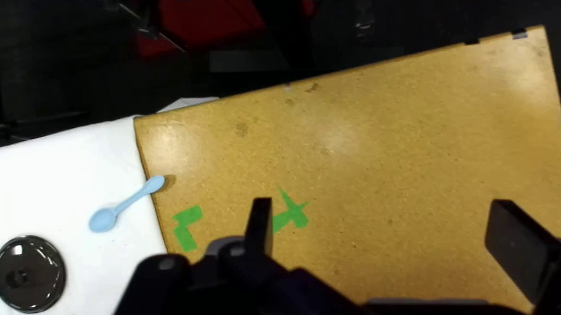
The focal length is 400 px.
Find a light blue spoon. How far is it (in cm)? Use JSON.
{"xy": [124, 206], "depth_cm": 59.1}
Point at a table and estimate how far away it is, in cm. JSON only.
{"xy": [395, 129], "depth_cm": 55.3}
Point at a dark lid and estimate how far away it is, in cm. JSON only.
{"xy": [29, 274], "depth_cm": 60.3}
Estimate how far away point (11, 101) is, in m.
1.332
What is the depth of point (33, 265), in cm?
60.2
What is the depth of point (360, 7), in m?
0.432
